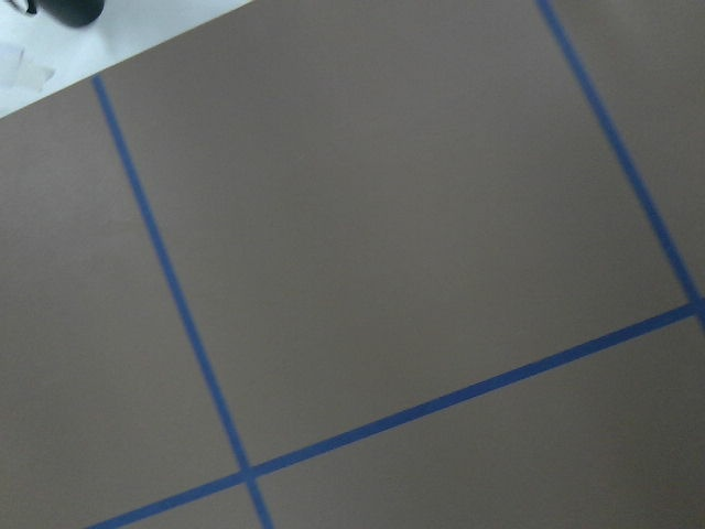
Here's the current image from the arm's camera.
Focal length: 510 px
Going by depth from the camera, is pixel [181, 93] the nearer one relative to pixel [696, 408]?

no

